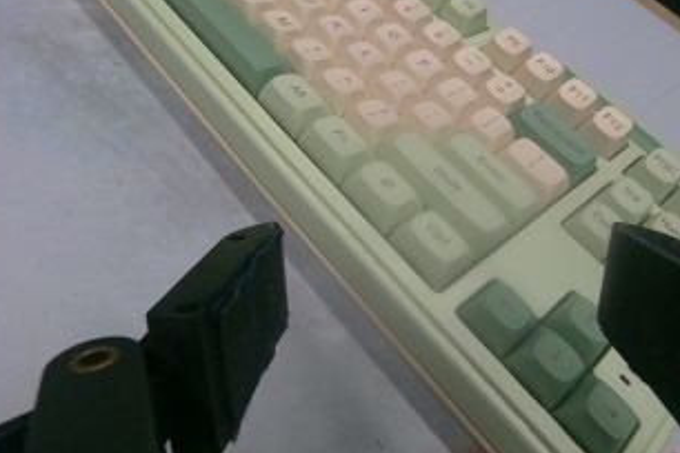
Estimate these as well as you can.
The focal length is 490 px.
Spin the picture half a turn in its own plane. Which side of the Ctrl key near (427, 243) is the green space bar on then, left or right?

Right

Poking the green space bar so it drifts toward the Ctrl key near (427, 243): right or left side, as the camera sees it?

Left

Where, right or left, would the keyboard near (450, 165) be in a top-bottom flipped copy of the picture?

Right

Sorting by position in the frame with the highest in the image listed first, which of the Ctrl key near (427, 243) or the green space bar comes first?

The green space bar

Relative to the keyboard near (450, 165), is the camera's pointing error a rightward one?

No

